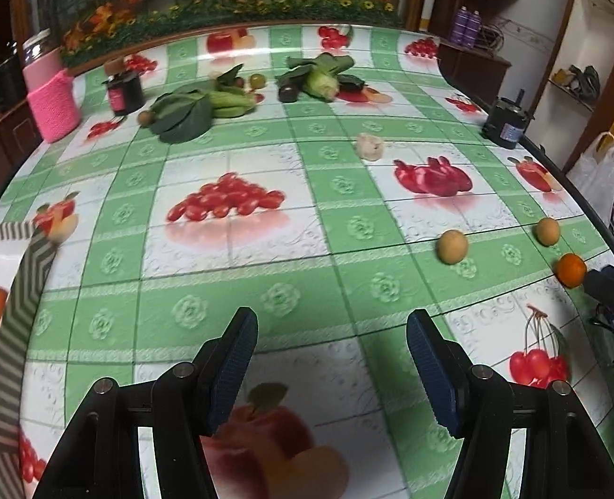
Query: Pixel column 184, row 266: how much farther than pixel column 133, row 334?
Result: about 0.034 m
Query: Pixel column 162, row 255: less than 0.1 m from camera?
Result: no
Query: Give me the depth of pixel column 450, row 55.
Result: about 1.051 m
